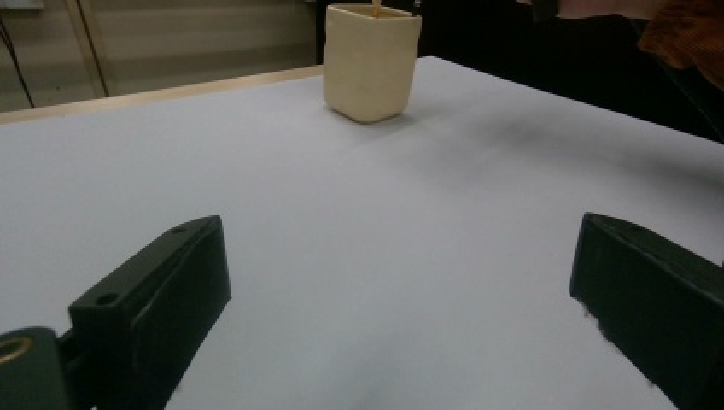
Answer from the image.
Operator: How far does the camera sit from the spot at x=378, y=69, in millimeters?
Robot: 378 mm.
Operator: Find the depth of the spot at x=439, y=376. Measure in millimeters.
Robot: 176 mm.
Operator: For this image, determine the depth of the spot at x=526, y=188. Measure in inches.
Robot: 13.1 in.
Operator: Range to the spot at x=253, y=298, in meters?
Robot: 0.203 m.
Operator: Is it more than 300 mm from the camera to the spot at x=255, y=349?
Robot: No.
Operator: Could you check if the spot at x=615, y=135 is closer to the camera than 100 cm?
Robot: Yes.
